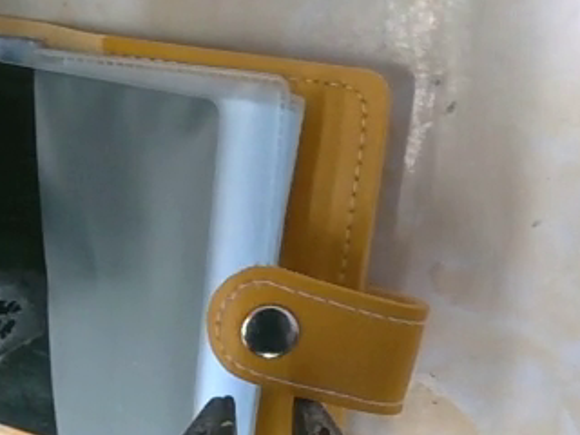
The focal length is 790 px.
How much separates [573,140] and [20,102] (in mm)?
107

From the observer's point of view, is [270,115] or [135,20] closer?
[270,115]

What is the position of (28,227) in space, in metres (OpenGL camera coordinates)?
(-0.055, -0.002, -0.165)

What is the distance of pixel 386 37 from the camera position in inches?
5.86

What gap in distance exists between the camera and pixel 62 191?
16.0 centimetres

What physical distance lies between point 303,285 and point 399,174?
0.035 meters

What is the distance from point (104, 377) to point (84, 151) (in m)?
0.049

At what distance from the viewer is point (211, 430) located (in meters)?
0.118

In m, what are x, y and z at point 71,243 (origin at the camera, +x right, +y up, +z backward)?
(-0.045, -0.006, -0.162)

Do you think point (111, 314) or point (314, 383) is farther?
point (111, 314)

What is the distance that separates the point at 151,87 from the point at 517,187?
0.230 feet

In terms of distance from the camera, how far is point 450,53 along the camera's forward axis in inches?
5.74

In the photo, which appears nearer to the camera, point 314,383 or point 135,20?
point 314,383

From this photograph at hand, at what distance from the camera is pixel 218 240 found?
148 mm

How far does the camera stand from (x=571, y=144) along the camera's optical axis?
5.59 inches

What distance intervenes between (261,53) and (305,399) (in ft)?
0.223

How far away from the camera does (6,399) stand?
18.1 cm

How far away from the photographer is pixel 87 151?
0.512ft

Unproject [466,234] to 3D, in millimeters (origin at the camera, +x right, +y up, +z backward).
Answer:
(34, -4, -152)

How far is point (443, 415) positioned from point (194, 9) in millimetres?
97

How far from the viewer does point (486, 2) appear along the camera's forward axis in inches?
5.58
